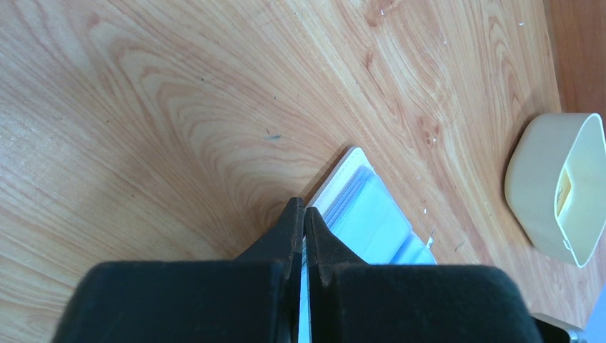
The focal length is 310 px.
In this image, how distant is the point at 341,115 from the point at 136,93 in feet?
0.31

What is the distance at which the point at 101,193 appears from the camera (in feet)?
0.36

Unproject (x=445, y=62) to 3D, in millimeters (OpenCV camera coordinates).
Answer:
(90, -74, 202)

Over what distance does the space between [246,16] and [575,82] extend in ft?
1.09

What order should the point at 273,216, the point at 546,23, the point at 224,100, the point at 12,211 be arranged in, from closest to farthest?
the point at 12,211
the point at 224,100
the point at 273,216
the point at 546,23

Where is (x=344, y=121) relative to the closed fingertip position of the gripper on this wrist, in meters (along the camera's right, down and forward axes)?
(0.020, -0.047, 0.015)

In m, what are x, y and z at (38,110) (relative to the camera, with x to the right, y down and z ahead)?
(-0.085, -0.020, 0.095)

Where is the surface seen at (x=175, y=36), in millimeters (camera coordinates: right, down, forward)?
(-49, -51, 113)

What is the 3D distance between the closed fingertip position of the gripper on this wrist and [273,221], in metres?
0.02

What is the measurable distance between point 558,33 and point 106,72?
0.35 m

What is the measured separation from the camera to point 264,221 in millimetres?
148

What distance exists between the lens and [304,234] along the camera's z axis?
109mm

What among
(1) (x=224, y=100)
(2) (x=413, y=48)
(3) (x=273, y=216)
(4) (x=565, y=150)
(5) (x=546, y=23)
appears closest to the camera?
(1) (x=224, y=100)

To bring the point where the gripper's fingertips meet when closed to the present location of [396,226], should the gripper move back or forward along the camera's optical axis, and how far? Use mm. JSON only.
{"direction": "forward", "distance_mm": 49}

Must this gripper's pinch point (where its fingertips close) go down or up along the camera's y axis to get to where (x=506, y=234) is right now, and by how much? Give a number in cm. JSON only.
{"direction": "down", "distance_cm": 4.3}

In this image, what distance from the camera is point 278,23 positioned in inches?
5.25

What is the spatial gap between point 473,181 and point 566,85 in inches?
6.37

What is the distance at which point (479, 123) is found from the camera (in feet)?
0.79

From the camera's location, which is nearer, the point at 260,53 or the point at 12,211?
the point at 12,211

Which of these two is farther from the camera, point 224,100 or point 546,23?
point 546,23

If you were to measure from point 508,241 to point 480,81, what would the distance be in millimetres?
182

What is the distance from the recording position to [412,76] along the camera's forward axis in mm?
187

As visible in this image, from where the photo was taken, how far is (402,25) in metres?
0.17

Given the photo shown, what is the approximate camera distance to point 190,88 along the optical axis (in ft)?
0.39

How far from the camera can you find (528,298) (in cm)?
38.7

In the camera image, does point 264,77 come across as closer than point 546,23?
Yes

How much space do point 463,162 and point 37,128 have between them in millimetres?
250
